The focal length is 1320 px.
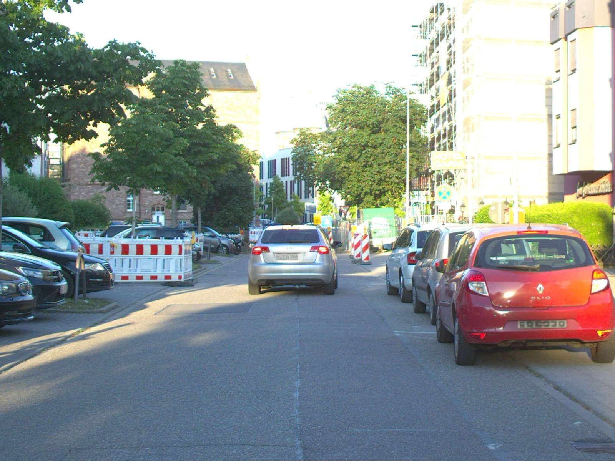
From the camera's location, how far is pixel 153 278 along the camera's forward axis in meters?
31.4

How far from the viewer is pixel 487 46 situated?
67.0m

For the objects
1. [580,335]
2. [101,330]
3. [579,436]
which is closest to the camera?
[579,436]

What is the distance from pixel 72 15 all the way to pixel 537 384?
12659 millimetres

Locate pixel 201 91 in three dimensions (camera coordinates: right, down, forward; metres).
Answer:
(-4.40, -5.78, 55.10)

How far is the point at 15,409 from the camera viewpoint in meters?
11.2

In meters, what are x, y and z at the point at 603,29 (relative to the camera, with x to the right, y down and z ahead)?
(11.55, -7.79, 51.18)

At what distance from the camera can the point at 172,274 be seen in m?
31.7

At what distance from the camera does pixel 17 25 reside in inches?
849

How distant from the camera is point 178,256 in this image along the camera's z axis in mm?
31676

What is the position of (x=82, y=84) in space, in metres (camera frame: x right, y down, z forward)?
(-3.88, -2.49, 22.71)

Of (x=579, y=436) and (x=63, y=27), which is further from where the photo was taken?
(x=63, y=27)

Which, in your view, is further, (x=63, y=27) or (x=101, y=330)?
(x=63, y=27)

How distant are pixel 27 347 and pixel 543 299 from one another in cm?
671

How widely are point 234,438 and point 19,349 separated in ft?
24.0

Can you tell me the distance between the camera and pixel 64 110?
22.2 m

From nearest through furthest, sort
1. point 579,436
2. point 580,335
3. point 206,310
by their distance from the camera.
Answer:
point 579,436, point 580,335, point 206,310

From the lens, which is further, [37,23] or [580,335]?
[37,23]

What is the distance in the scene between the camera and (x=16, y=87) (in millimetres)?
21104

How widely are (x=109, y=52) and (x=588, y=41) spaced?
32082 millimetres

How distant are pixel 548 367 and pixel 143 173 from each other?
28.3m

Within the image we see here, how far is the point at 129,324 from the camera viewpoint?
65.8ft

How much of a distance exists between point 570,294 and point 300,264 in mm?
12410
